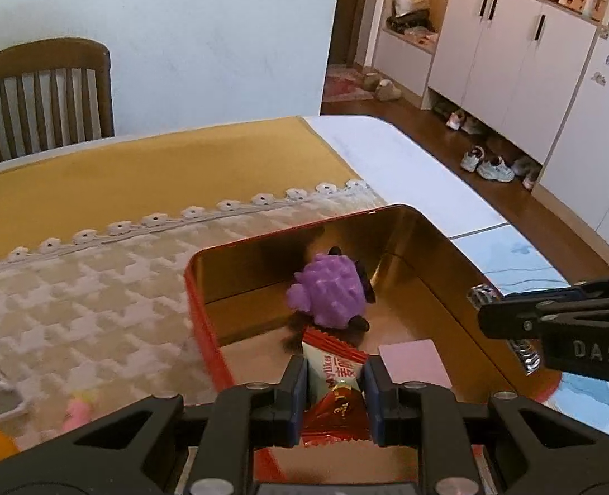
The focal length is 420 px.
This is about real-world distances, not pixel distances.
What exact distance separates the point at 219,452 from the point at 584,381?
329 millimetres

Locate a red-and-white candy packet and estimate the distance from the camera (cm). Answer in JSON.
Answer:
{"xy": [336, 386], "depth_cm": 13.3}

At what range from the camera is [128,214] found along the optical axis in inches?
14.48

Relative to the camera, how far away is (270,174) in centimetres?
43.8

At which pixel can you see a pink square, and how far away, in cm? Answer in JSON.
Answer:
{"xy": [414, 363], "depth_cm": 25.8}

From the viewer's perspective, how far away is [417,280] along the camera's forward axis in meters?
0.33

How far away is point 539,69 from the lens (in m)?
1.67

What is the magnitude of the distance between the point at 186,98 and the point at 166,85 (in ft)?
0.25

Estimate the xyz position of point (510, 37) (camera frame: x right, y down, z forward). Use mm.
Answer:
(1030, -1093, 1757)

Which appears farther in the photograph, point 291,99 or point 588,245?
point 588,245

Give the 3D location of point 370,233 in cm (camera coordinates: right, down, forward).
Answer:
(5.1, -1.1, 31.9)

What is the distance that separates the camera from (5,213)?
354 millimetres

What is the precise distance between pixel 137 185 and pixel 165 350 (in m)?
0.20

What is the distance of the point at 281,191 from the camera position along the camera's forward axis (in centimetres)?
41.7

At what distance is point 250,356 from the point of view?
0.27m

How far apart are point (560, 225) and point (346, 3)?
209.5 cm

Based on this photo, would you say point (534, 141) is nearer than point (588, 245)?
No

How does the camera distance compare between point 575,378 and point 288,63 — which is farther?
point 288,63

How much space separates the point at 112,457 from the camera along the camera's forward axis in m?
0.06

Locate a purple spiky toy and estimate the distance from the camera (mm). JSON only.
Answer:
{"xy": [331, 296], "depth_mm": 261}

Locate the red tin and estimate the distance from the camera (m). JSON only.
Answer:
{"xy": [205, 318], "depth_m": 0.218}
